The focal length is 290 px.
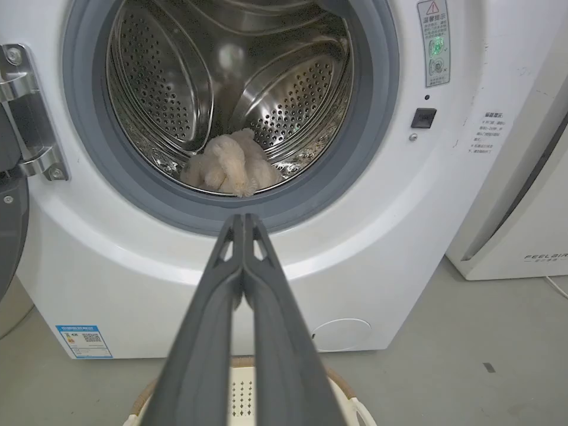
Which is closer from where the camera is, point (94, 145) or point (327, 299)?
point (94, 145)

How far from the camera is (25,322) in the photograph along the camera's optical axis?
0.566 meters

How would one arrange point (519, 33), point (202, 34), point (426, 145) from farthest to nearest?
point (202, 34) → point (426, 145) → point (519, 33)

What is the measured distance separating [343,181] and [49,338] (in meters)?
0.664

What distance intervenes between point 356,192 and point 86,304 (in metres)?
0.426

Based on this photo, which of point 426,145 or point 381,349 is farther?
point 381,349

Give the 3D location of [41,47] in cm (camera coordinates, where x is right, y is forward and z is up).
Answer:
(-22.3, 23.3, 15.4)

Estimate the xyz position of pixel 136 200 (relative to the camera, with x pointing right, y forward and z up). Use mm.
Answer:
(-182, 339, 15)

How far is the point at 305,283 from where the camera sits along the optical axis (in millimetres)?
443

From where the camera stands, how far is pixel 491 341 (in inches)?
27.24

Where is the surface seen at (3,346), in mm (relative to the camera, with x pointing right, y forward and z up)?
(-573, 520, -277)

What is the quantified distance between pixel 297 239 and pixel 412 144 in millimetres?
187

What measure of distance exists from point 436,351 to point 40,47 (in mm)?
820

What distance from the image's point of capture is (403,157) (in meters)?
0.364

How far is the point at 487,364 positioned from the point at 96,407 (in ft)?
2.528

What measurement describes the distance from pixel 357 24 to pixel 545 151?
56.6cm

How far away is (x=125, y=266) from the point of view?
0.375 m

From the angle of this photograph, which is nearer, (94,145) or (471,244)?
(94,145)

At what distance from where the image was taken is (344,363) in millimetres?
601

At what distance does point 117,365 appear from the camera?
528 mm

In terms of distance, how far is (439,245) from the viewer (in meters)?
0.437

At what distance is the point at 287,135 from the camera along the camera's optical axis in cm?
74.0

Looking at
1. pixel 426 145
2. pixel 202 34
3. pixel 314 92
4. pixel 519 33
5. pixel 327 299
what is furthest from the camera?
pixel 314 92
